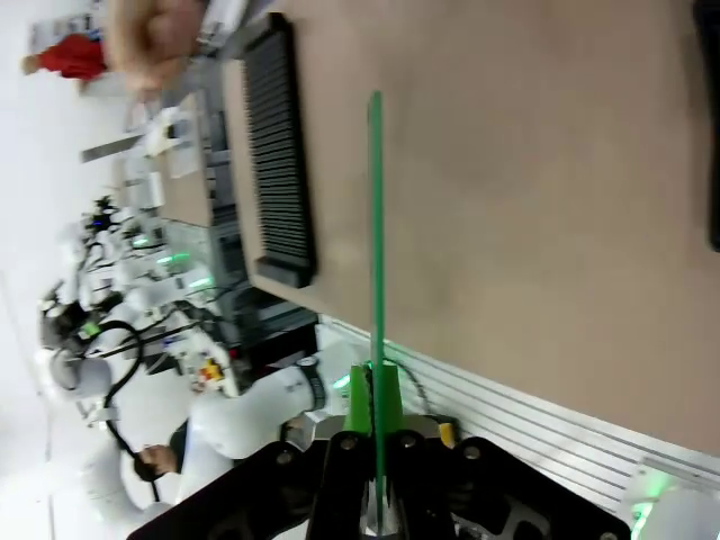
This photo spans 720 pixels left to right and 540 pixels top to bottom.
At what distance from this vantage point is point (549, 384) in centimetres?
39.8

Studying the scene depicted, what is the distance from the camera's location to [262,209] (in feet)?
2.56

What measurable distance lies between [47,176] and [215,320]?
10.287 feet

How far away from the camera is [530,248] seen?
381 mm

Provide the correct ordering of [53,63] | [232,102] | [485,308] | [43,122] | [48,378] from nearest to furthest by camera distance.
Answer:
[485,308]
[48,378]
[232,102]
[53,63]
[43,122]

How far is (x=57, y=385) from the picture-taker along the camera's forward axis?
2.080 feet

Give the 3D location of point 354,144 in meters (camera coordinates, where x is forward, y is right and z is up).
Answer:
(0.550, -0.009, 0.188)

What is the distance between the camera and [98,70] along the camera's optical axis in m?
2.19

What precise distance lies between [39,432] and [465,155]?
5344mm

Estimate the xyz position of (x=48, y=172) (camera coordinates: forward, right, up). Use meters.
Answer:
(3.187, -3.239, 1.087)

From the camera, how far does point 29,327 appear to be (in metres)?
3.33

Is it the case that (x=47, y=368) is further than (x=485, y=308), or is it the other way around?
(x=47, y=368)

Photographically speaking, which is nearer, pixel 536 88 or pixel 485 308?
pixel 536 88

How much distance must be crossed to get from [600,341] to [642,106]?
22.0 cm

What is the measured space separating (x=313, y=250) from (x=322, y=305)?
0.345 ft

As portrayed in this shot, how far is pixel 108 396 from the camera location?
31.32 inches

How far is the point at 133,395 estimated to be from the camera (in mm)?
3891

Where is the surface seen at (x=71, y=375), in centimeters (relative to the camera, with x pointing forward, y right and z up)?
(65.5, -59.0, -19.8)

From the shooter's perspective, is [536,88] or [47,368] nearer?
[536,88]

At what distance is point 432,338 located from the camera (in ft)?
1.74

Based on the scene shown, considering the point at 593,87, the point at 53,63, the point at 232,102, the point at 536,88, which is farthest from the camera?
the point at 53,63

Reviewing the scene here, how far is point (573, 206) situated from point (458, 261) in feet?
0.52

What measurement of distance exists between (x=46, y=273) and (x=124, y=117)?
6.157 feet
